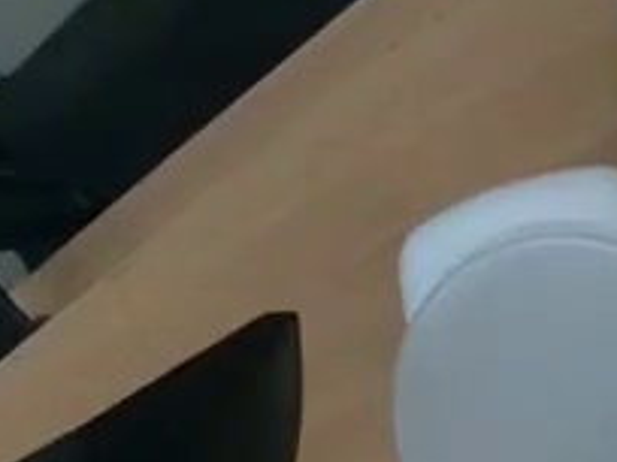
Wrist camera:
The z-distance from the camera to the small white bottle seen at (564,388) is 0.101 m.
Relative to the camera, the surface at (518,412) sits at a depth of 0.103 m.
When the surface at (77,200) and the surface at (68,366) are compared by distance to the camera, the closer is the surface at (68,366).
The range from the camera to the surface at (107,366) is 0.208 m.
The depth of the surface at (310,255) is 0.195 m.
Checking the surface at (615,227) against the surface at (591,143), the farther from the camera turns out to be the surface at (591,143).
